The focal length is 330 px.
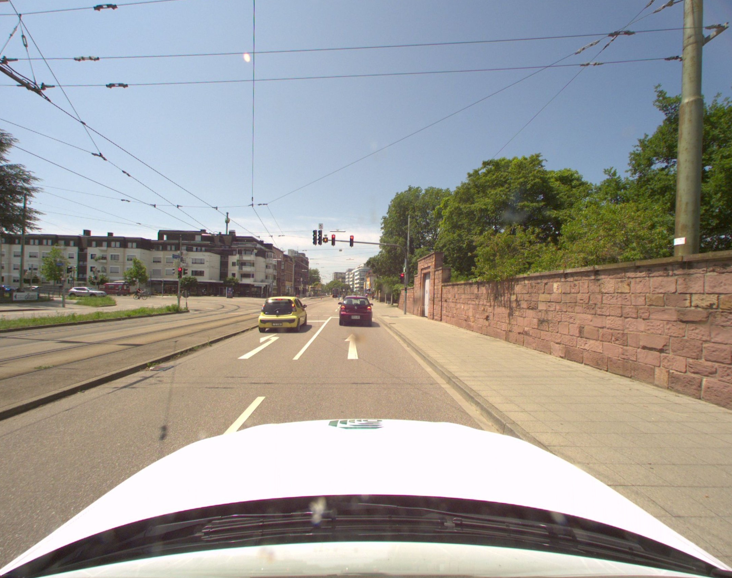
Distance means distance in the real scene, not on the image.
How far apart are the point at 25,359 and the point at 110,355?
152 centimetres

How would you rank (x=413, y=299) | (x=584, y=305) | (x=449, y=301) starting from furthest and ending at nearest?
(x=413, y=299) > (x=449, y=301) > (x=584, y=305)

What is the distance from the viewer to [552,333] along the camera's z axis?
25.9 feet

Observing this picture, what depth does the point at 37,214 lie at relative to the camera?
32412 millimetres

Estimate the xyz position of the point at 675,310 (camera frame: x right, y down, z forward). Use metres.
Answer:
(4.44, 0.32, 4.98)

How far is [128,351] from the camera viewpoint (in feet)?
26.3

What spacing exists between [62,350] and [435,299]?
51.5 feet

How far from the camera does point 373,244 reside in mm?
25492

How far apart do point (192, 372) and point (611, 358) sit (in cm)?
783

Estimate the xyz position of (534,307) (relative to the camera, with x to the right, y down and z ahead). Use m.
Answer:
(4.28, 0.46, 8.66)

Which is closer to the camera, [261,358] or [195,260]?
[261,358]

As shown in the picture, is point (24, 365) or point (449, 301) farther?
point (449, 301)

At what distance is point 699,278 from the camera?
15.4 feet

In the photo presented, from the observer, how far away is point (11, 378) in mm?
5438

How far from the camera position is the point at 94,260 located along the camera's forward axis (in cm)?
6880

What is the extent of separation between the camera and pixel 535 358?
7.39 m

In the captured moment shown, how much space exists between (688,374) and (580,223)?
6044 mm

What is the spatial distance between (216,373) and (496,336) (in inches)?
331

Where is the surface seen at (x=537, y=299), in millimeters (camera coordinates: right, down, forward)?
(4299, 264, 8536)

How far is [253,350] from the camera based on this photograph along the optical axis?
892 centimetres

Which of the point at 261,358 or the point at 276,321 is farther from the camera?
the point at 276,321

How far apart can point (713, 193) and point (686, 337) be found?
2037cm

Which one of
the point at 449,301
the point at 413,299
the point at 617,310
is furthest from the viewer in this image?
the point at 413,299
